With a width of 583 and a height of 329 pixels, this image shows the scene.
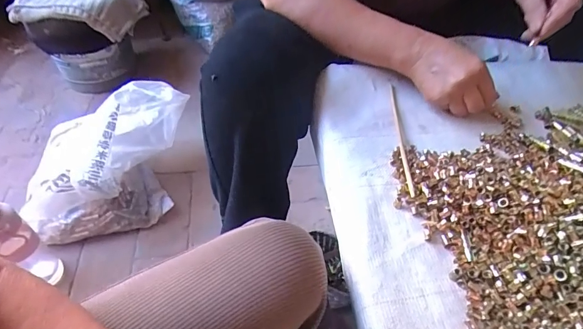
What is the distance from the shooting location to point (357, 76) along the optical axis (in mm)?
570

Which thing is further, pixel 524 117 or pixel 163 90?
pixel 163 90

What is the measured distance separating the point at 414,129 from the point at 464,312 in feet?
0.80

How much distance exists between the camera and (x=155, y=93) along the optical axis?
0.86 meters

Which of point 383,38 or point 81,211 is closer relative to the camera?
point 383,38

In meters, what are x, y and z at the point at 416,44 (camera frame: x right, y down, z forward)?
(0.167, -0.160, 0.511)

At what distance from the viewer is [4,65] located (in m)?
1.27

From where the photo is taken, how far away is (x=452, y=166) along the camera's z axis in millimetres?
429

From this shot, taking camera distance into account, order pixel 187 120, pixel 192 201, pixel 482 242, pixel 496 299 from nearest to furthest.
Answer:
pixel 496 299, pixel 482 242, pixel 192 201, pixel 187 120

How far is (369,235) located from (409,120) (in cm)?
19.9

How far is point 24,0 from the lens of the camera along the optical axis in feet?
3.24

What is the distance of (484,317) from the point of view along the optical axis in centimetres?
33.9

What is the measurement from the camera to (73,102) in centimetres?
115.2

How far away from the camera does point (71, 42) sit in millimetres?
1024

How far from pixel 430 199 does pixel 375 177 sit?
2.60 inches

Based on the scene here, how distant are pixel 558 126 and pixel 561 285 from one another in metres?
0.27

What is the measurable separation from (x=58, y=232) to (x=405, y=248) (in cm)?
75.1

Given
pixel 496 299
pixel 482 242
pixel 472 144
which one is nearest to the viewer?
pixel 496 299

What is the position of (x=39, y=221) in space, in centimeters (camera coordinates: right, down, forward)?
(-54.1, 12.3, 82.3)

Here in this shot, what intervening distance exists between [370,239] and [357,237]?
0.01m

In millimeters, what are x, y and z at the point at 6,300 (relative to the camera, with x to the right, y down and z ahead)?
(-192, 92, 258)

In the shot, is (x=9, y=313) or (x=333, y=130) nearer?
(x=9, y=313)

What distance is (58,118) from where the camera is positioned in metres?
1.10
